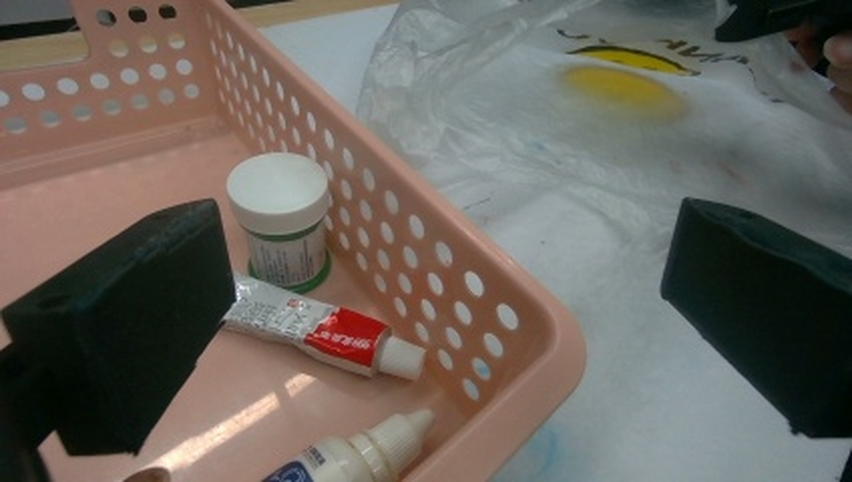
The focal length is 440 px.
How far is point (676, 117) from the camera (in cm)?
37.7
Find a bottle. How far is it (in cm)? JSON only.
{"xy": [370, 456], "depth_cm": 14.1}
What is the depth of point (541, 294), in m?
0.12
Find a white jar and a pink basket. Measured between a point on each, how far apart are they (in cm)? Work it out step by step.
White jar: pixel (276, 181), depth ≈ 17.9 cm
Pink basket: pixel (131, 125), depth ≈ 26.6 cm
Gap in the image plane ≈ 12.9 cm
Depth gap = 26.6 - 17.9 = 8.7 cm
Total distance = √(gap in the image plane² + depth gap²) = √(12.9² + 8.7²) = 15.6 cm
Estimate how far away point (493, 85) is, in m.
0.37
